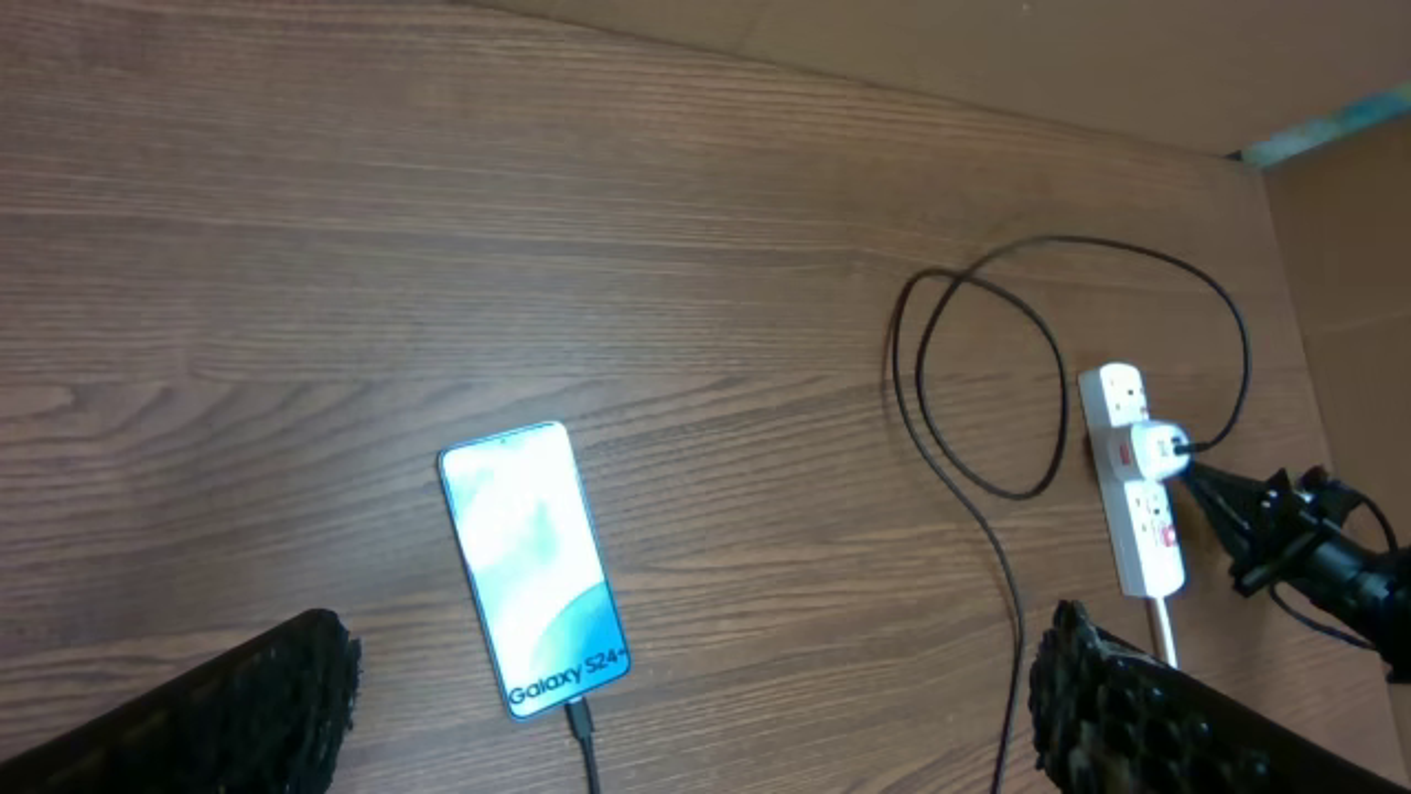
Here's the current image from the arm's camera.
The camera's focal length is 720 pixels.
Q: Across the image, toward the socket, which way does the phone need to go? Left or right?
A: right
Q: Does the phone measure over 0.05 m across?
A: yes
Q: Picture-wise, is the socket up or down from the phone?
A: up
